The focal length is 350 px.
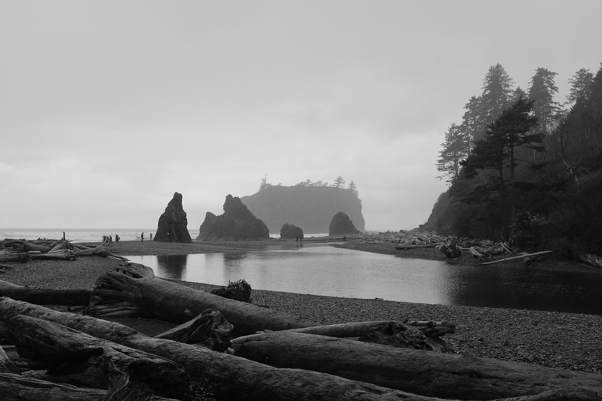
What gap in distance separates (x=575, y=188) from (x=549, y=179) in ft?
11.9

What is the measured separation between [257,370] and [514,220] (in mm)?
30345

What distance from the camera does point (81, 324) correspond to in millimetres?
4801

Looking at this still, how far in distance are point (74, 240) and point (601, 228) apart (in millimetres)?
72097

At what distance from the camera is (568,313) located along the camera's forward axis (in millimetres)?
9672

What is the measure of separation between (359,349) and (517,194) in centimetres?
3179

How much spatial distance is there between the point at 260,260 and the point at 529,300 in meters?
20.0

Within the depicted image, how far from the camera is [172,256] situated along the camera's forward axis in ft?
102

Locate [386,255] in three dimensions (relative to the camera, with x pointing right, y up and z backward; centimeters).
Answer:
(846, -545, -3428)

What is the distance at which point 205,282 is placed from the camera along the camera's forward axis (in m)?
15.8

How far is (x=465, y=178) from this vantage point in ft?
143

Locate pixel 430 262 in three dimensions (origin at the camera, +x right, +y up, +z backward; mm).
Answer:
(9903, -4754, -26453)

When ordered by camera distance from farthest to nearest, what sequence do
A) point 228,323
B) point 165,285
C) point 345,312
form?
point 345,312, point 165,285, point 228,323

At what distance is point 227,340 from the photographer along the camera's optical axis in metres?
4.72

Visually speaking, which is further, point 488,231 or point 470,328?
point 488,231

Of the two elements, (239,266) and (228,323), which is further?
(239,266)

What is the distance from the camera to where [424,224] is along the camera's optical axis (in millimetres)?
77812

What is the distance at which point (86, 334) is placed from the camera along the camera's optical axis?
159 inches

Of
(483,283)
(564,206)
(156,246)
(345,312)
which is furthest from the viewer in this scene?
(156,246)

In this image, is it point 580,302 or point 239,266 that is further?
point 239,266

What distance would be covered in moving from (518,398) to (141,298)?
7.28m

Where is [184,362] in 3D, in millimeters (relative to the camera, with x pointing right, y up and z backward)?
(-1244, -1740, -3715)

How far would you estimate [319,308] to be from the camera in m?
9.81
